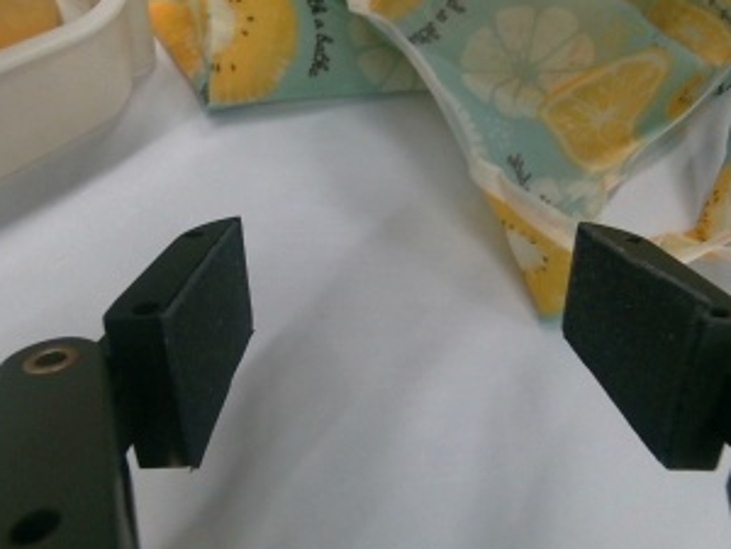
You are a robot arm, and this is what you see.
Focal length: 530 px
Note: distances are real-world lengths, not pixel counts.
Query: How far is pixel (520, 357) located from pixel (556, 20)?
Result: 0.098 m
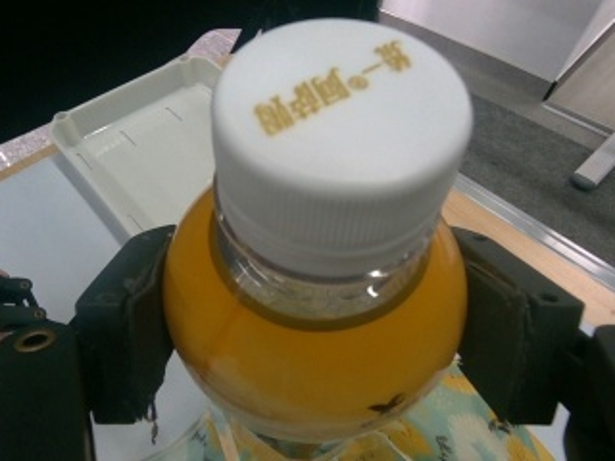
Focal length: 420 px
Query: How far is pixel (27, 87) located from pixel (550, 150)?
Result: 1.585 m
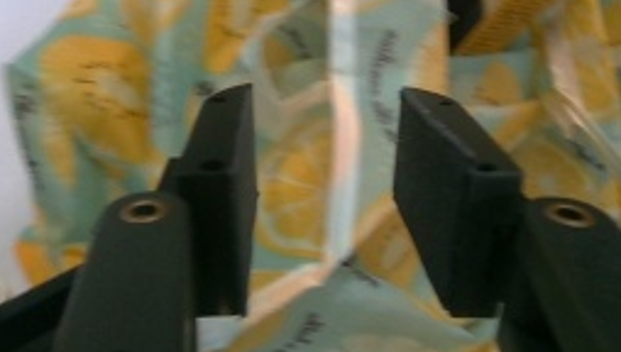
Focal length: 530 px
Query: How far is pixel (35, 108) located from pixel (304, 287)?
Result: 0.095 m
